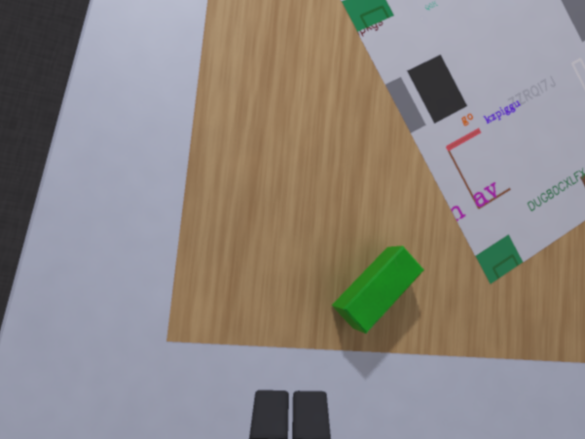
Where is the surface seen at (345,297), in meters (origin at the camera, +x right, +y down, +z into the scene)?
(0.027, 0.041, 0.222)

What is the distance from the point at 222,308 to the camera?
0.22m

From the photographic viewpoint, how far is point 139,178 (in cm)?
21.5

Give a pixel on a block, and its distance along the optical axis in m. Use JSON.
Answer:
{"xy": [378, 288], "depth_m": 0.215}

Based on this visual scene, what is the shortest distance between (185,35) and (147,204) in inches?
3.61

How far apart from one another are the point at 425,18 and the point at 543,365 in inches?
8.68

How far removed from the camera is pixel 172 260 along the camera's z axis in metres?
0.21

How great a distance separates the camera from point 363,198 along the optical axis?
0.787 feet

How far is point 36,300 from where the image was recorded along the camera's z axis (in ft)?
0.65

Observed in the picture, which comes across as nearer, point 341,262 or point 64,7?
point 341,262

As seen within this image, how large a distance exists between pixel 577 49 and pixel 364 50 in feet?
0.50

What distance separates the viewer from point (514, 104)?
268 millimetres

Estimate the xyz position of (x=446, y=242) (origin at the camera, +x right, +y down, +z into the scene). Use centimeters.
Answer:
(9.0, 1.4, 24.9)

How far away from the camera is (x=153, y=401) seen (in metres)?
0.21

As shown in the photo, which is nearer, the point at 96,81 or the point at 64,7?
the point at 96,81

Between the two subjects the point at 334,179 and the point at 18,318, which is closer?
the point at 18,318

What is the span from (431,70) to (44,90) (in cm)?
80.1

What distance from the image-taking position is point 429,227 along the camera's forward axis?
0.25m
